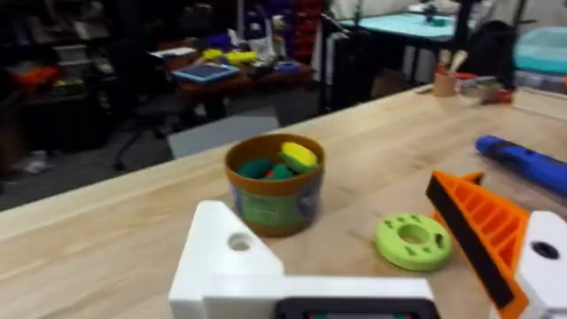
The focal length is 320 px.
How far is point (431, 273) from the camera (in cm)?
37.1
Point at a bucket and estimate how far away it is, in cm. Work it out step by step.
Location: (276, 204)
Edges: (230, 185), (321, 185)
Span in pixels = 321 − 230 = 91 px
Real span ≈ 11.8 cm
Depth = focal length × real span / span in pixels = 320 × 11.8 / 91 = 41.5 cm
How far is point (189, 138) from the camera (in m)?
1.654
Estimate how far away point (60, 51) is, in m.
3.307
